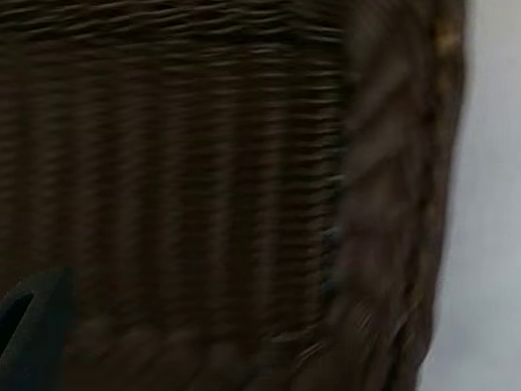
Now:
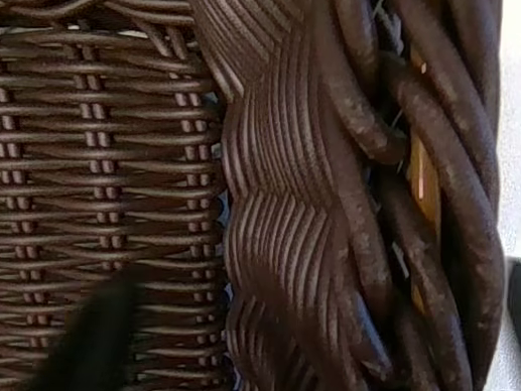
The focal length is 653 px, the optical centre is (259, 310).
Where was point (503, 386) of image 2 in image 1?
[489, 326]
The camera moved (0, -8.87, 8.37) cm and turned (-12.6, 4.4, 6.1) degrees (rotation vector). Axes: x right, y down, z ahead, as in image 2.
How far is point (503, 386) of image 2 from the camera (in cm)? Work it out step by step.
Same point in image 1: (489, 326)
Lens distortion: small
With the camera's turn undone = (489, 326) rotated by (12.6, -4.4, -6.1) degrees = (431, 160)
Disparity in y = 160 - 386 = -226 px
Pixels from centre = 160 - 310 = -150 px
Depth = (focal length * move down - pixels from centre * move ahead) / disparity = (653 * (-8.87) - (-150) * 8.37) / (-226) = (-5792.11 - (-1255.5)) / (-226) = -4536.61 / (-226) = 20.1 cm
